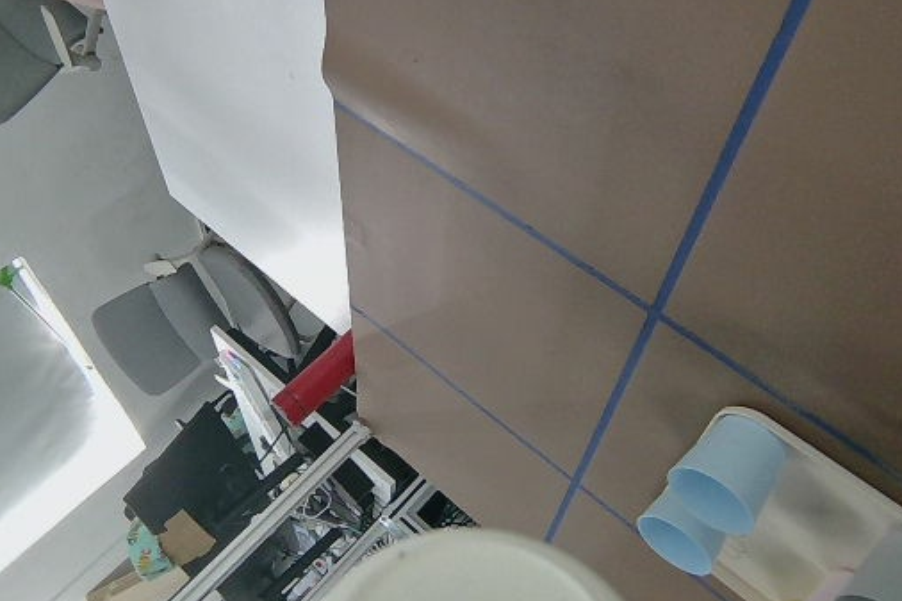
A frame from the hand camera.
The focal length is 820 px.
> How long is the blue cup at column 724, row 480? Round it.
Measured end to end, the blue cup at column 724, row 480 is approximately 0.10 m.
